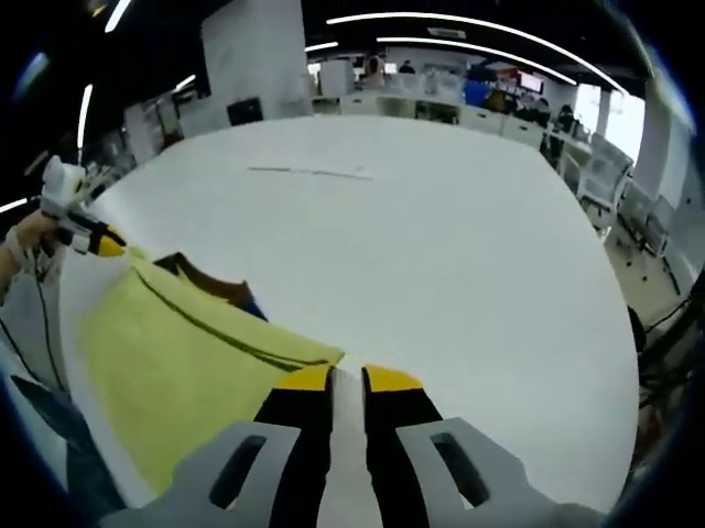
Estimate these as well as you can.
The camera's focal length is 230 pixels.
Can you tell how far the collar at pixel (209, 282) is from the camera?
21.9 cm
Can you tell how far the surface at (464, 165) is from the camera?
40.7 cm
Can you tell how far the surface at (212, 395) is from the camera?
13.2 cm
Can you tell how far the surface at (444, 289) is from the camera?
19.9 cm
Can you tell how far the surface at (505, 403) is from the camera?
11.8 cm
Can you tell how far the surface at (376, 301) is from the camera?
19.7 cm
